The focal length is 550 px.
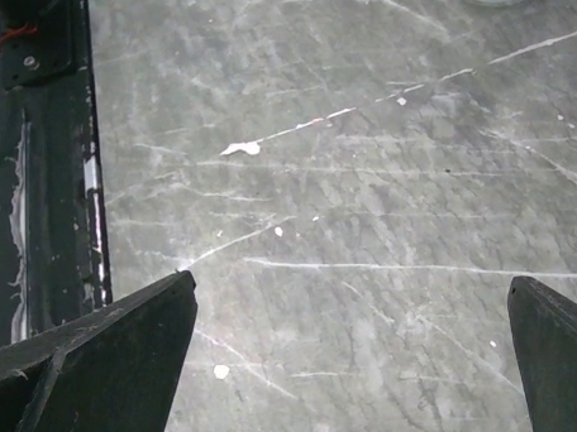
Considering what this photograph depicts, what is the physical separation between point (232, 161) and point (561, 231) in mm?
256

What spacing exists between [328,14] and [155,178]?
0.209 metres

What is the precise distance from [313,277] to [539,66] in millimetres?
243

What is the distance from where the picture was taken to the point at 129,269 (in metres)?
0.437

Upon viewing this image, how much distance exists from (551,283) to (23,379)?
1.088 ft

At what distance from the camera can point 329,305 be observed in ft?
1.243

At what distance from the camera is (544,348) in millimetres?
111

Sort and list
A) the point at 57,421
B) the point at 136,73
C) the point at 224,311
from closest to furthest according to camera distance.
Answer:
1. the point at 57,421
2. the point at 224,311
3. the point at 136,73

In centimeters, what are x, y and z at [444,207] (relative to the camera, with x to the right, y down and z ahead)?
(11.3, -0.6, 38.4)

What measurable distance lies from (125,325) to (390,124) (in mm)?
344

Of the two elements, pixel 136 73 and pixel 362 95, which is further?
pixel 136 73

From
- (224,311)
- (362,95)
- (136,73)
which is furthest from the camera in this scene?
(136,73)

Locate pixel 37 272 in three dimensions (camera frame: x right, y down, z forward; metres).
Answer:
(-0.191, 0.044, 0.455)

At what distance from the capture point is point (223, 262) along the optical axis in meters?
0.417

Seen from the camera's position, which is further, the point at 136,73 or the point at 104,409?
the point at 136,73

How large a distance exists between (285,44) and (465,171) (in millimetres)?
202

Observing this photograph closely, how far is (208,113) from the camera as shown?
0.481 meters

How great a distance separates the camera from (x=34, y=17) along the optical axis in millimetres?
569

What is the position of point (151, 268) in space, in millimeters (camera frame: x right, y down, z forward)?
(-101, 40, 432)

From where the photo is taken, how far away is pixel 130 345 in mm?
118

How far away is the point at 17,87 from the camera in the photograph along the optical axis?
1.807 feet

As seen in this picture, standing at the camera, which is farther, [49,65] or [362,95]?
[49,65]

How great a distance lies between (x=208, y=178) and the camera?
45.2 centimetres
